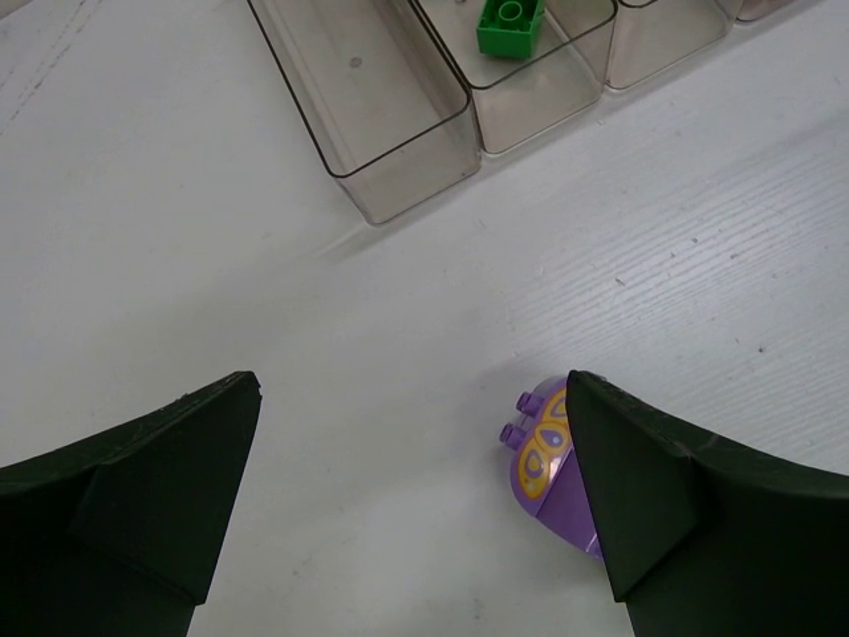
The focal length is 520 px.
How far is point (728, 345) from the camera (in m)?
0.25
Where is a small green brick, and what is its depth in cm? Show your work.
Pixel: (511, 23)
Endpoints: (478, 29), (539, 29)
Size in pixels = 539 - 478 = 61 px
Real size ~ 3.4 cm
Distance from the camera = focal length * real size / size in pixels = 520 * 3.4 / 61 = 29.0 cm
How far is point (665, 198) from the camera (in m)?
0.27
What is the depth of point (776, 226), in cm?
25.8
